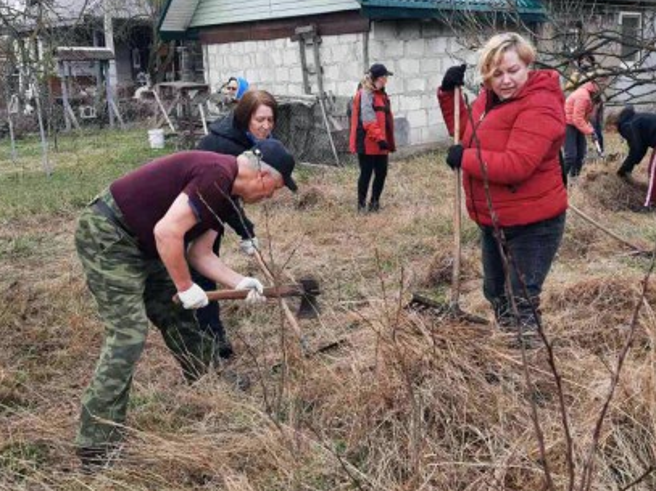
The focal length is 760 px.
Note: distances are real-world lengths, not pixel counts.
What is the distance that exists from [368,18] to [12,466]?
901 cm

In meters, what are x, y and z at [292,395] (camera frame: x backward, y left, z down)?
(-2.87, 0.13, 0.57)

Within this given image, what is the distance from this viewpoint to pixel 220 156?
110 inches

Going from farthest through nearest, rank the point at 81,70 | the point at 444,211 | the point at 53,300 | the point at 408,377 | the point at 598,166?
the point at 81,70, the point at 598,166, the point at 444,211, the point at 53,300, the point at 408,377

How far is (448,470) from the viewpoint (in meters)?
2.32

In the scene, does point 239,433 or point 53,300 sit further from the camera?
point 53,300

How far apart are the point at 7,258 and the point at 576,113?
5.56 m

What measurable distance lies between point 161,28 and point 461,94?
12.5m

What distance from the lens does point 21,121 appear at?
64.8 feet

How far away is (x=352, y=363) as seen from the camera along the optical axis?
311 centimetres

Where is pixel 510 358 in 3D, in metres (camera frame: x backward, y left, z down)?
(-2.83, -0.69, 0.42)

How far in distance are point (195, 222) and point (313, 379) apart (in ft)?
2.78

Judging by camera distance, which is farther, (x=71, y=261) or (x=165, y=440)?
(x=71, y=261)

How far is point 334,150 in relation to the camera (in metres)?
10.9

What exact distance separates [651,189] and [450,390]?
5069 mm

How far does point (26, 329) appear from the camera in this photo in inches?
175

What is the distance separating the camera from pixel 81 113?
824 inches

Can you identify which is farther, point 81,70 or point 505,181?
point 81,70

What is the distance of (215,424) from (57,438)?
0.63 meters

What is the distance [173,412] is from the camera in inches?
127

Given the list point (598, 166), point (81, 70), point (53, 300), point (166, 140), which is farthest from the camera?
point (81, 70)

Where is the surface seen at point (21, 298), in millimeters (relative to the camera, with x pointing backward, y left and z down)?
(-4968, 1975, 342)

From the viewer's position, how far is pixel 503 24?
302 inches
